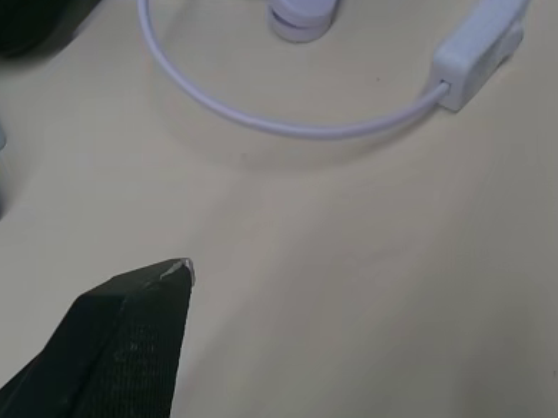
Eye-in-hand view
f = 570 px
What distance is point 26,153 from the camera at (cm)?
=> approximately 22.3cm
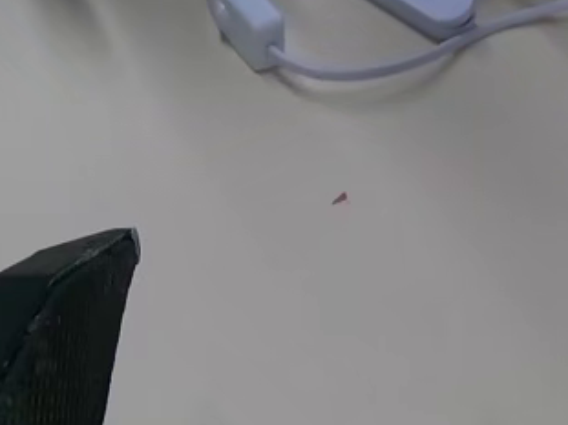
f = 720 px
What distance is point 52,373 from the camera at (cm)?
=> approximately 7.3cm
